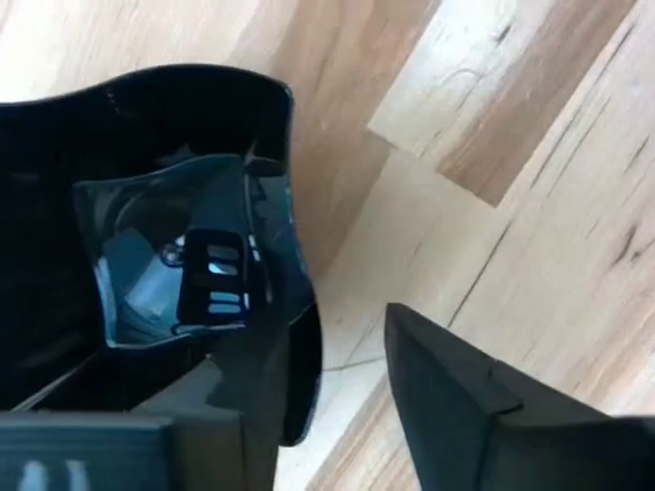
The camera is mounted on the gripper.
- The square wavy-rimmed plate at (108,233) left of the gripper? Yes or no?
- Yes.
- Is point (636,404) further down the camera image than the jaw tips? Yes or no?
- Yes.
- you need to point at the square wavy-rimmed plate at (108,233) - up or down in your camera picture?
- Up.
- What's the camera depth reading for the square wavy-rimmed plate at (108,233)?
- ~11.1 cm.
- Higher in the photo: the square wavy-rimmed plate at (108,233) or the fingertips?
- The square wavy-rimmed plate at (108,233).
